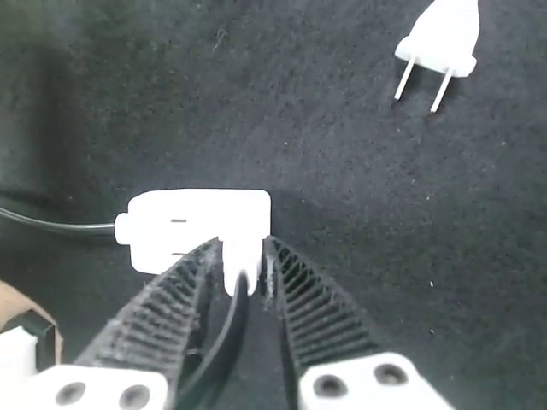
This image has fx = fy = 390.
Work out whether the spot at pixel (159, 331) or the white two-prong plug seen at (244, 276) is the more distant one. Answer in a sentence.
When the spot at pixel (159, 331) and the white two-prong plug seen at (244, 276) are compared by camera distance, the farther is the white two-prong plug seen at (244, 276).

Find the distance between the white outlet socket seen at (197, 226) and the camera. (Unit: centimeters) A rough figure will do. Answer in a sentence.
The depth of the white outlet socket seen at (197, 226) is 13 cm.

Need depth of the spot at pixel (506, 133) from the camera. (Unit: centimeters) A rough figure will do. Answer in a sentence.
The camera sees the spot at pixel (506, 133) at a depth of 13 cm.

Is it the spot at pixel (175, 319) or the spot at pixel (106, 90) that's farther from the camera? Answer in a sentence.
When the spot at pixel (175, 319) and the spot at pixel (106, 90) are compared by camera distance, the farther is the spot at pixel (106, 90).

Please report the distance between the lens and the spot at pixel (521, 305). (Unit: centimeters) A rough figure will do. Answer in a sentence.
The estimated depth of the spot at pixel (521, 305) from the camera is 14 cm.

In three-dimensional space, how far apart are the white outlet socket seen at (197, 226) and the white two-prong plug seen at (244, 276)? (Unit: centimeters) A rough figure will do. Answer in a sentence.
The white two-prong plug seen at (244, 276) lies at a distance from the white outlet socket seen at (197, 226) of about 3 cm.

Between the spot at pixel (361, 165) and the spot at pixel (175, 319), what's the distance? (Unit: centimeters) A rough figure will do. Answer in a sentence.
The distance from the spot at pixel (361, 165) to the spot at pixel (175, 319) is 8 cm.

Work out how far the spot at pixel (124, 248) is from the camera's viewpoint. (Unit: centimeters) A rough figure will do. Answer in a sentence.
Along the camera's viewing axis, the spot at pixel (124, 248) is 16 cm out.

